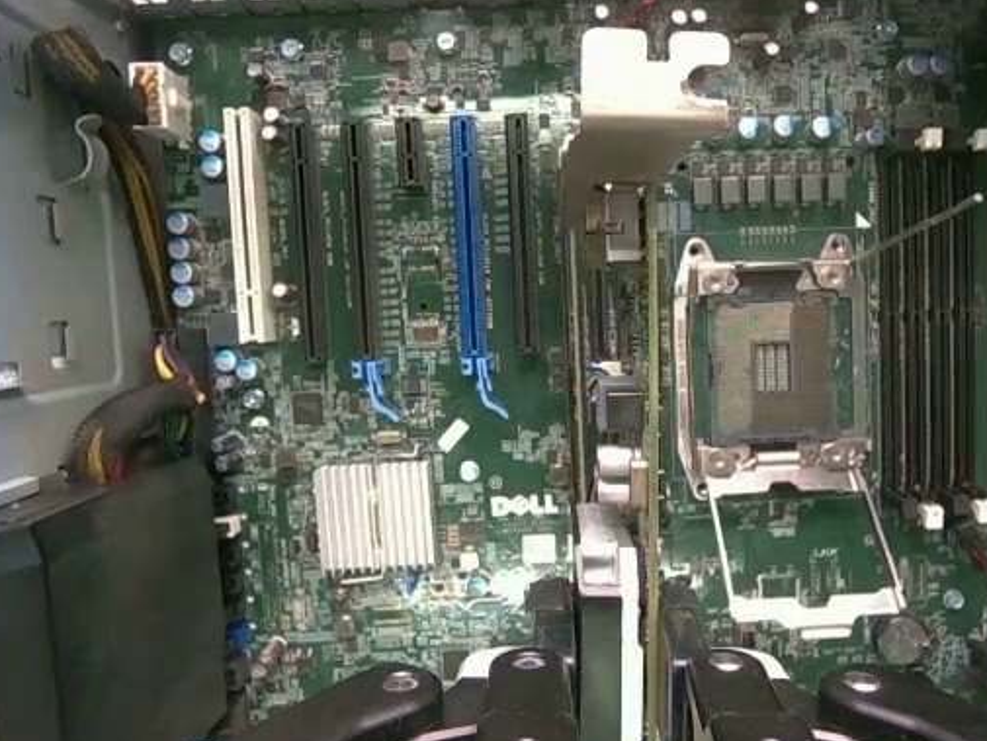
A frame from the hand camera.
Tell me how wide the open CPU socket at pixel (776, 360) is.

about 7.6 cm

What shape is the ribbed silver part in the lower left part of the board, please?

Roughly square

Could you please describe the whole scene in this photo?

The photo looks into a computer case with a green Dell motherboard, where expansion slots, a finned heatsink and an empty processor socket can be seen. A black gripper at the bottom holds a circuit card with a metal bracket upright over the board. Bundles of cables run along the left side.

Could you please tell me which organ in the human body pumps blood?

The heart

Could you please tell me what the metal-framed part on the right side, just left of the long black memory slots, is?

An empty processor socket

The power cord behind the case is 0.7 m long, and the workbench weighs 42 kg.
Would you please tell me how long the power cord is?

The power cord is 0.7 m long.

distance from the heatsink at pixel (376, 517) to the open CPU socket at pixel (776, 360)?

about 16.8 cm

